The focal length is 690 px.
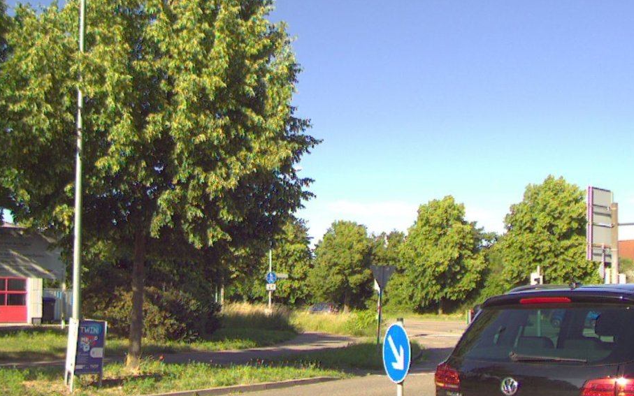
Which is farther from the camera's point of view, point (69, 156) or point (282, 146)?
point (282, 146)

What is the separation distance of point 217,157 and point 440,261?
59135 millimetres

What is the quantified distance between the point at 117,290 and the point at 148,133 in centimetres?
1059

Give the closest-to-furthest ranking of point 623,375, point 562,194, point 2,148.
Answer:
point 623,375
point 2,148
point 562,194

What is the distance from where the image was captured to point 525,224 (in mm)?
66392

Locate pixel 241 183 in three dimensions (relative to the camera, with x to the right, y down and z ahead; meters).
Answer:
(-1.62, -0.31, 14.62)

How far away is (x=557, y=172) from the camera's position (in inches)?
2632

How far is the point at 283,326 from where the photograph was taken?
30.0 metres

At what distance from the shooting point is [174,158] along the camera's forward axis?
12237mm

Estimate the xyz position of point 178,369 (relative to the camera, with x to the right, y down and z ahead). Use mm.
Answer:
(-2737, 3257, 13192)

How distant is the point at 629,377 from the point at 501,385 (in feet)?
2.42

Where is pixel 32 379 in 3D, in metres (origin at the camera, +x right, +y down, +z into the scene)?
(-4.83, 2.94, 10.92)

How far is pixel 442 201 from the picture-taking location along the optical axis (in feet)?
240

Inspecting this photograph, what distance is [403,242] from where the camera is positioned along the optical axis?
73.9m

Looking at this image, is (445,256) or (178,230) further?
(445,256)

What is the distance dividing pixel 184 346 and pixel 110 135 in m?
10.2

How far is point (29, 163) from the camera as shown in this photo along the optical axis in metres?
11.9

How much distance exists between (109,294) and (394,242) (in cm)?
5474

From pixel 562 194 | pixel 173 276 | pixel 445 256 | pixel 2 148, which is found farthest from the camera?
pixel 445 256

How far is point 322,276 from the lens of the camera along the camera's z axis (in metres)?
78.6

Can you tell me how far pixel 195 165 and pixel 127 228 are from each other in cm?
236

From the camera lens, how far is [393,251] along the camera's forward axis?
82.3 m

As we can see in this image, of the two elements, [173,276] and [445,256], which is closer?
[173,276]
